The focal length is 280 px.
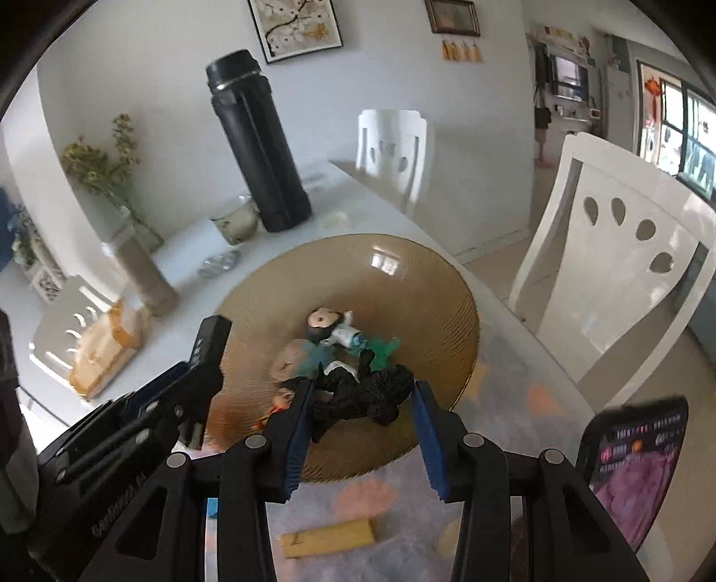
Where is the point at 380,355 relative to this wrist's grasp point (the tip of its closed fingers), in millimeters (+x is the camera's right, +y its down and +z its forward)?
(18, 0, 134)

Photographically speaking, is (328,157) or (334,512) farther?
(328,157)

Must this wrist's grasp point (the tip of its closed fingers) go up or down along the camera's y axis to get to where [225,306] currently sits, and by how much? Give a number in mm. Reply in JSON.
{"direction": "up", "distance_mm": 50}

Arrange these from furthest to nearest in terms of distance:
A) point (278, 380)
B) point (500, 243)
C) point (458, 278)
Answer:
1. point (500, 243)
2. point (278, 380)
3. point (458, 278)

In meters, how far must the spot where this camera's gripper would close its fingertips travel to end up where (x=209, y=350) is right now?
0.092

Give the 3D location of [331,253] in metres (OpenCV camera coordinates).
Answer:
(-0.035, -0.077, 0.323)

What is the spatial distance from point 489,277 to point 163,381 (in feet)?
5.003

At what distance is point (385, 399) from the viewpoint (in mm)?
110

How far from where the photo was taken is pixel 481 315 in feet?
0.959

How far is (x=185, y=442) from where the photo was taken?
0.119 m

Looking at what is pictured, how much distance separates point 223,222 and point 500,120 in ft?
4.140

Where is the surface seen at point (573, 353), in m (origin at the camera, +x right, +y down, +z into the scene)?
(0.472, 0.079, 0.477)

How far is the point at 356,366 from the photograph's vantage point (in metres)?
0.259

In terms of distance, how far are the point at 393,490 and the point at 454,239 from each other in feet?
4.430

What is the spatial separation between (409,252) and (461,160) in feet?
3.487

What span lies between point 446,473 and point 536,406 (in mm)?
202

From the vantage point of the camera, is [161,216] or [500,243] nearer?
[161,216]

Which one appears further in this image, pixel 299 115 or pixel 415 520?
pixel 299 115

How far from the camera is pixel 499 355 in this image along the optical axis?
0.254m

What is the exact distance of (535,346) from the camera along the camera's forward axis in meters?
0.249

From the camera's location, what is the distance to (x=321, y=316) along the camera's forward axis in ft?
0.954

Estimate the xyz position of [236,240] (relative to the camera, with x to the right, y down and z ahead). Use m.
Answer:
(-0.269, -0.168, 0.537)

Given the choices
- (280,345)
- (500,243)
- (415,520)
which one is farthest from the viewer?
(500,243)

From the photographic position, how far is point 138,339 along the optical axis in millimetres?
396

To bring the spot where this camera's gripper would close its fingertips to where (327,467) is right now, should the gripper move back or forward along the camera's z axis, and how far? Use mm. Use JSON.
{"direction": "forward", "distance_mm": 46}

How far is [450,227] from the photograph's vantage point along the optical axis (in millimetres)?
1272

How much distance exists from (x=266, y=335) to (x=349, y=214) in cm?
32.2
